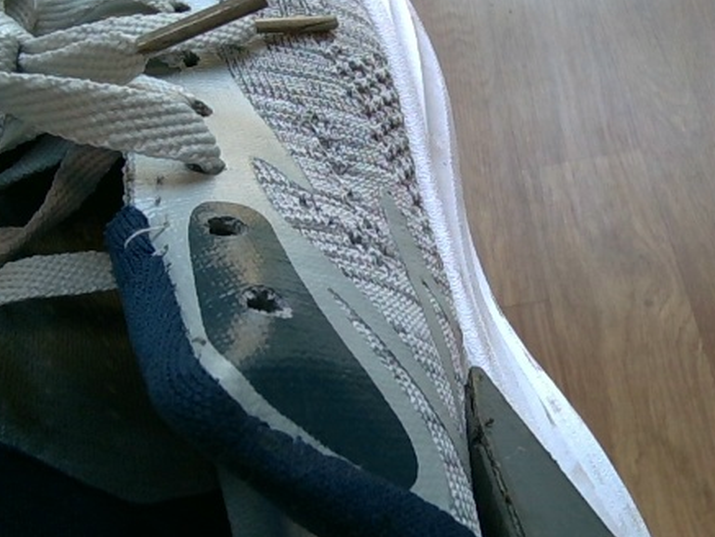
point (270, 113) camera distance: 10.0 centimeters
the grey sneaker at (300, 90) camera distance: 10.7 centimeters
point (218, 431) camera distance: 6.0 centimeters
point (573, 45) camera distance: 64.8 centimeters
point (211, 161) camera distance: 8.3 centimeters
